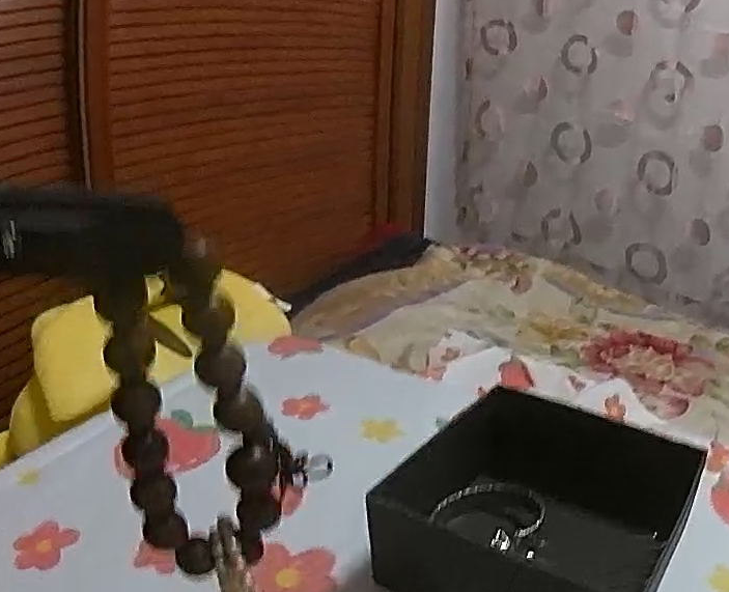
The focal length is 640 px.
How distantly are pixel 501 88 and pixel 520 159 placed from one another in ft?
0.919

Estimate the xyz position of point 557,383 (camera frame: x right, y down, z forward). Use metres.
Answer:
(0.321, 0.140, 1.027)

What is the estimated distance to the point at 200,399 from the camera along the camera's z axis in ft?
1.577

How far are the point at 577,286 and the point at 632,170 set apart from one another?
0.813 meters

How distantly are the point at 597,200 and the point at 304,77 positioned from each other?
1.301 metres

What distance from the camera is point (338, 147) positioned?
1.351m

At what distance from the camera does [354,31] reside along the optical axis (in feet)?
4.265

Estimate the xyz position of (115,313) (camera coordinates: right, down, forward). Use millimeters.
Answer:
(-59, 2, 145)

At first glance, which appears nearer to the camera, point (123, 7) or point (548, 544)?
point (548, 544)

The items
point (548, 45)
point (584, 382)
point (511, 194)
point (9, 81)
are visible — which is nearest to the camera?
point (9, 81)

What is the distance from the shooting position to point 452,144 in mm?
2467

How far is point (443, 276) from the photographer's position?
141.5cm

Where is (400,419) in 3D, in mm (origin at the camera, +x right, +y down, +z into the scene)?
(25, 86, 439)

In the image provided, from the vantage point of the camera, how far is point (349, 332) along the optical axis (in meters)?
1.120

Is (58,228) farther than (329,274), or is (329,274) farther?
(329,274)

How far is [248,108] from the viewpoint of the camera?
113.8cm

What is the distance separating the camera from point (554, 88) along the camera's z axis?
2133 millimetres

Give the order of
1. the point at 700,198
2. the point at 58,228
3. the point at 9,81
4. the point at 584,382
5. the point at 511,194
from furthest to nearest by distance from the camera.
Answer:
the point at 511,194
the point at 700,198
the point at 584,382
the point at 9,81
the point at 58,228

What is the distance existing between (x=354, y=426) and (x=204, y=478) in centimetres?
11.0

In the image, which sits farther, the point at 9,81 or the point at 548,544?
the point at 9,81

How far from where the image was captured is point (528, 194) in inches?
90.95

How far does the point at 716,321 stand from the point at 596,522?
1951 mm

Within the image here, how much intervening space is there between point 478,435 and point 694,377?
929 mm
